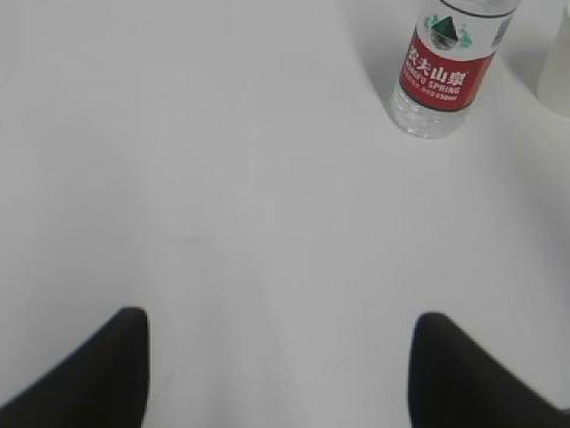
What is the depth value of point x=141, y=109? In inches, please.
18.5 inches.
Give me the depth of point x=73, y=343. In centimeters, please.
34.6 centimeters.
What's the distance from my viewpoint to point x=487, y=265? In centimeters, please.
39.4 centimeters.
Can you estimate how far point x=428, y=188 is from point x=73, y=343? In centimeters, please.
26.6 centimeters.
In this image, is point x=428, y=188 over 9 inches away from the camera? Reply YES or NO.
YES.
